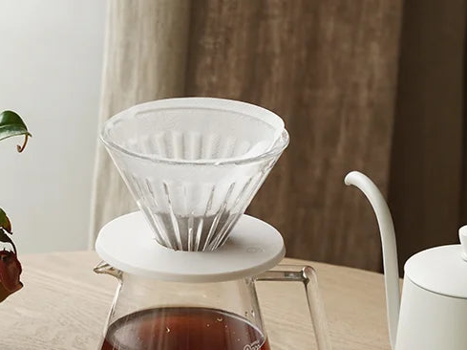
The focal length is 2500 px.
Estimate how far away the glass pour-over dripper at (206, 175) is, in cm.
137.5
